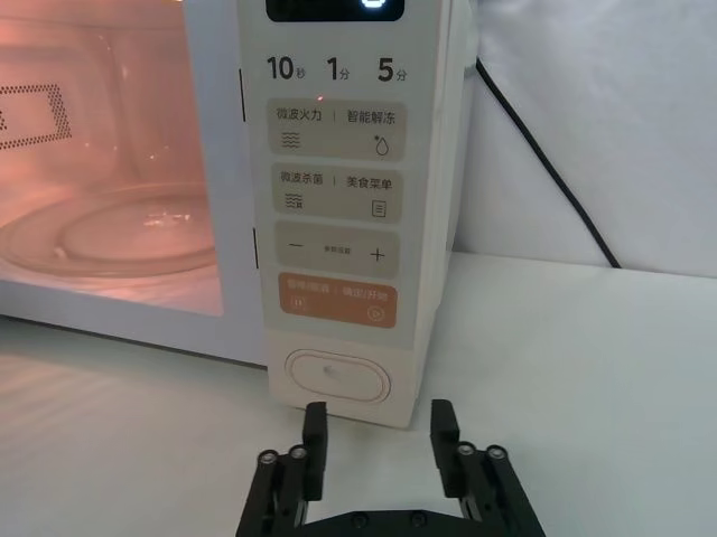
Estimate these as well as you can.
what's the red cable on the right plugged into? no red cable, it's black, and its plug end isn't visible
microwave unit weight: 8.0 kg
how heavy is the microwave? 8.0 kg
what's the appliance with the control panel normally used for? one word heating
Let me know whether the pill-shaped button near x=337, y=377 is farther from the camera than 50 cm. no
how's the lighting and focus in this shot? It's bright and a bit soft, with a warm orange glow on the left and slightly washed-out whites.
